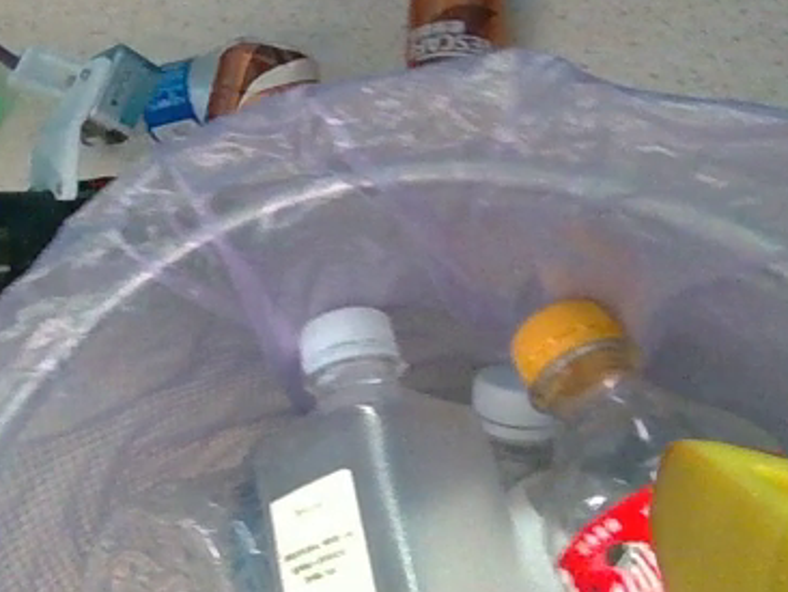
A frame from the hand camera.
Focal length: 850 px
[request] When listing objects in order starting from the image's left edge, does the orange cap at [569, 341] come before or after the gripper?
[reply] after
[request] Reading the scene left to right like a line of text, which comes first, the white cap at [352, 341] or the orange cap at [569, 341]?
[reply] the white cap
